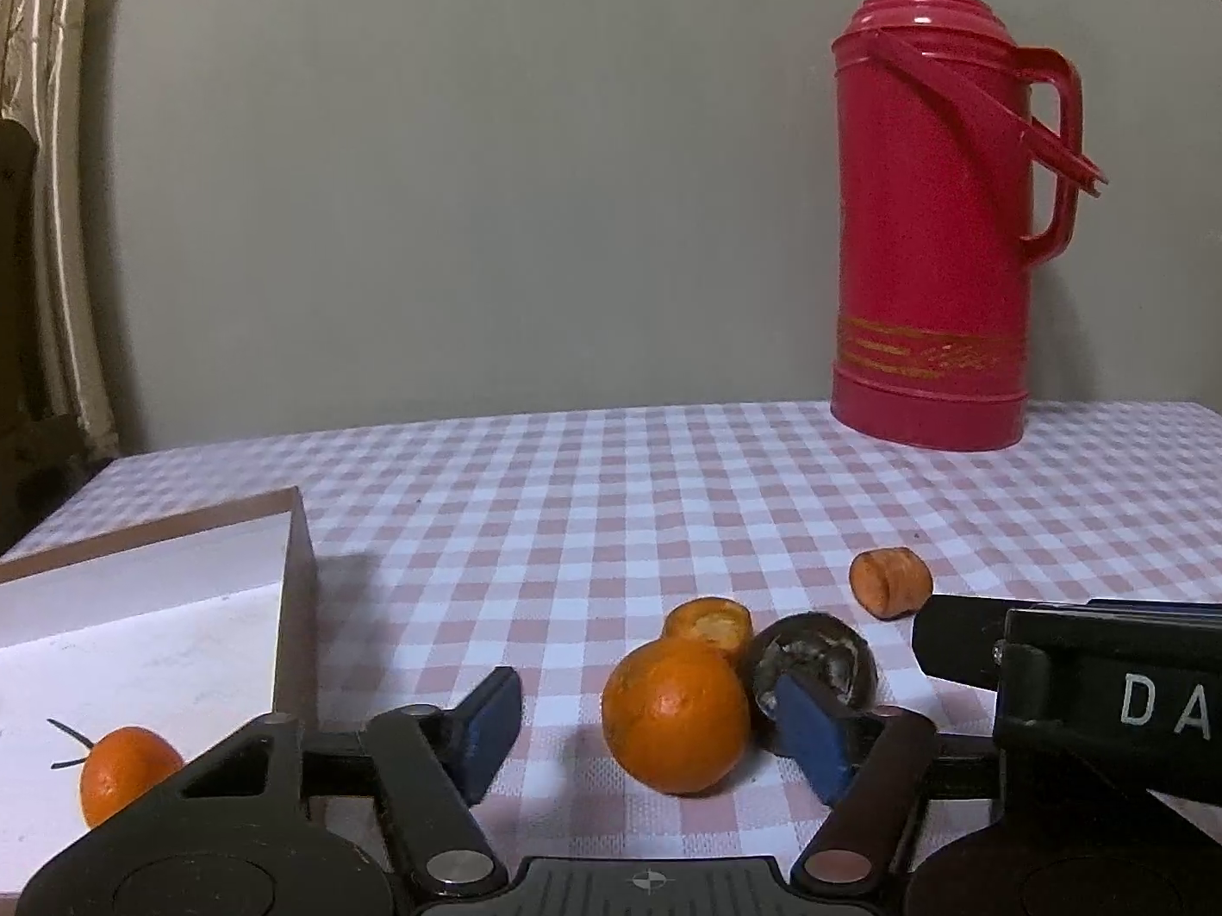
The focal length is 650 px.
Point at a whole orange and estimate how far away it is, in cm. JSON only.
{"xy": [675, 724], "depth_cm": 14.7}
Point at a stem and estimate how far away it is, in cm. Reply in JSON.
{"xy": [123, 769], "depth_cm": 11.6}
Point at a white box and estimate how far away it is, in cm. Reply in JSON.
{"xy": [133, 612], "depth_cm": 23.1}
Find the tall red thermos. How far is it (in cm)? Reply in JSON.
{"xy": [933, 214], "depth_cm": 33.2}
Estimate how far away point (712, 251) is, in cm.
46.7
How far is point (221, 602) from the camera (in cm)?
24.6
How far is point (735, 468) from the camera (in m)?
0.370
